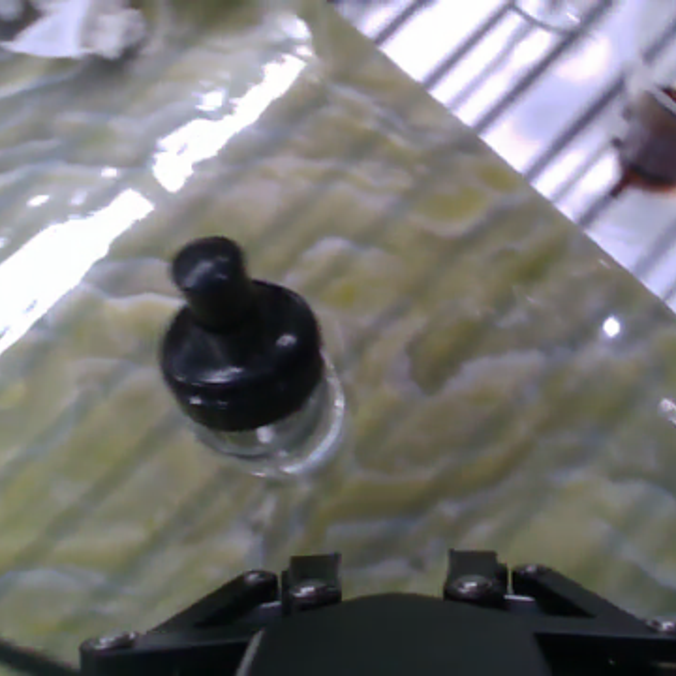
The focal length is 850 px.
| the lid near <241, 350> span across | 2 in |
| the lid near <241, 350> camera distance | 13 in |
